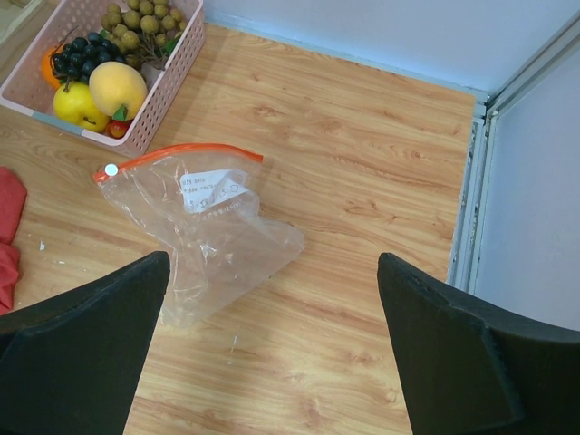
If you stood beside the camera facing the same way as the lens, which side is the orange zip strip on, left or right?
Left
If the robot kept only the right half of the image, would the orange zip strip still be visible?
No
